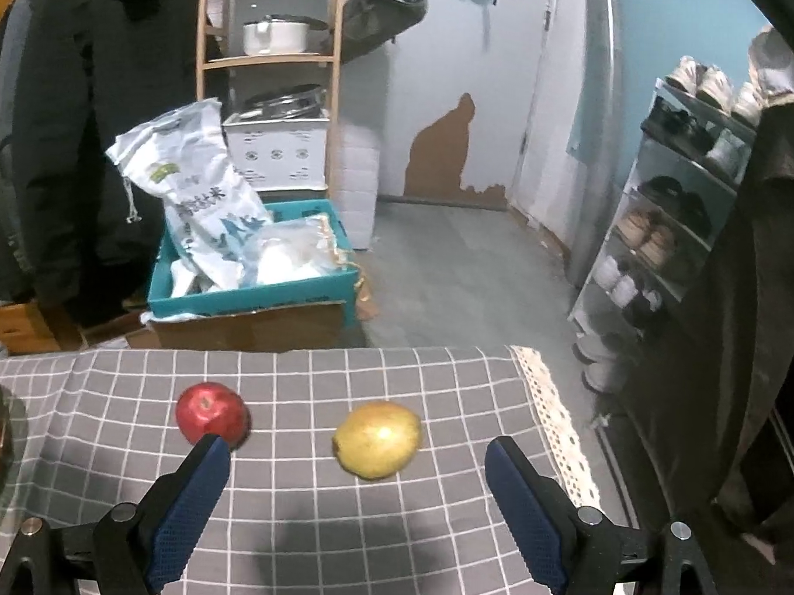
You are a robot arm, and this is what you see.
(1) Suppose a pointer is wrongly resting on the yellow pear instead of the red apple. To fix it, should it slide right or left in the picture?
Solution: Left.
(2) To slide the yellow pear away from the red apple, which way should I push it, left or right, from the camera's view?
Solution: Right.
